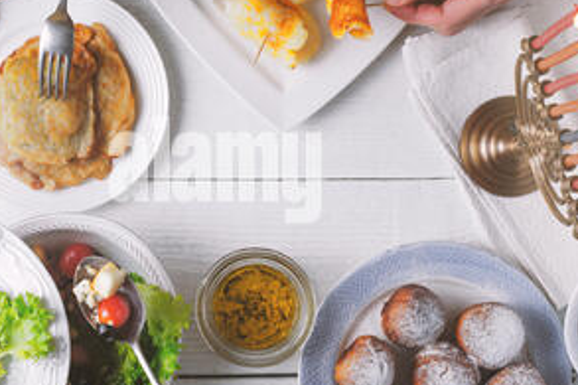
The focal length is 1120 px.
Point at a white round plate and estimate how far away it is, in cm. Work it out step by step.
Location: (456, 295)
Endpoints: (300, 366), (561, 328)
Size in pixels = sqrt((561 - 300)^2 + (366 - 328)^2) = 264 px
Actual size ≈ 20.4 cm
Distance = focal length * actual size / size in pixels = 1120 * 20.4 / 264 = 86.5 cm
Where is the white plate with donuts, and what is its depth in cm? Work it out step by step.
Location: (434, 366)
Endpoints: (300, 366), (569, 364)
Size in pixels = sqrt((569 - 300)^2 + (366 - 364)^2) = 269 px
Actual size ≈ 20.6 cm
Distance = focal length * actual size / size in pixels = 1120 * 20.6 / 269 = 85.8 cm
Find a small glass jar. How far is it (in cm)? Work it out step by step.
Location: (298, 316)
Endpoints: (210, 346), (300, 269)
Size in pixels = sqrt((300 - 210)^2 + (346 - 269)^2) = 118 px
Actual size ≈ 9.2 cm
Distance = focal length * actual size / size in pixels = 1120 * 9.2 / 118 = 87.3 cm
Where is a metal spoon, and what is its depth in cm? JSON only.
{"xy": [133, 342], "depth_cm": 82.4}
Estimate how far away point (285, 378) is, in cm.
89.0
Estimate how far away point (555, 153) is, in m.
0.787
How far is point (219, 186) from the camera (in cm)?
89.6
